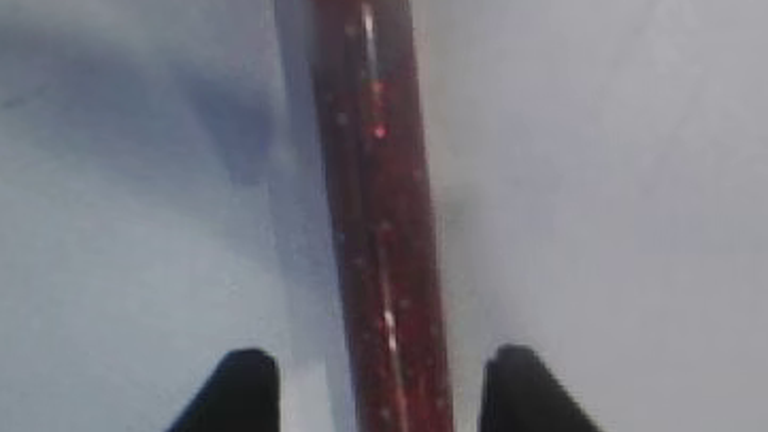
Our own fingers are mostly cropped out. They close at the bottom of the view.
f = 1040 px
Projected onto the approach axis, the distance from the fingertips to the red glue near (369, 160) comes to 2.6cm.
